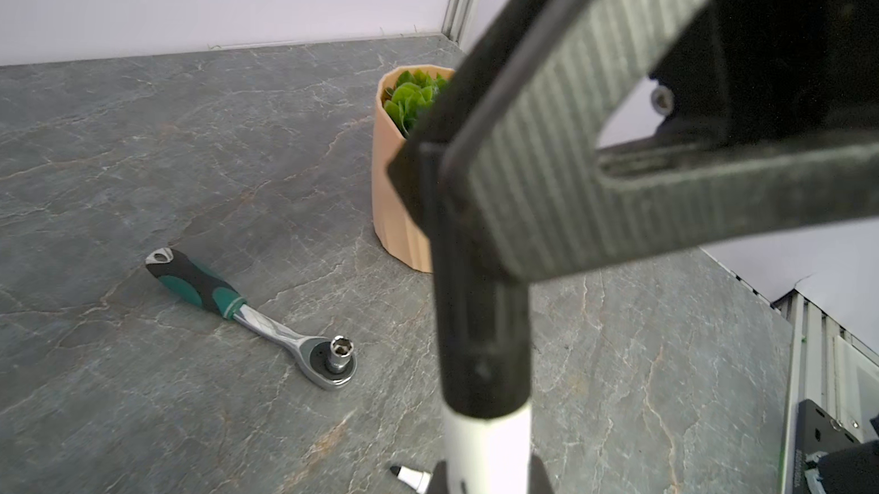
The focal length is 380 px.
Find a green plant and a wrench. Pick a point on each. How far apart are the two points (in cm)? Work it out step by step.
Green plant: at (410, 97), depth ≈ 27.6 cm
Wrench: at (323, 356), depth ≈ 25.4 cm
Offset in the image plane ≈ 17.9 cm
Depth offset = 27.6 - 25.4 = 2.2 cm
Distance = √(offset in the image plane² + depth offset²) = √(17.9² + 2.2²) = 18.0 cm
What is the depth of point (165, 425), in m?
0.216
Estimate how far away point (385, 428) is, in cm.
25.9
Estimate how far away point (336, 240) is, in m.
0.336
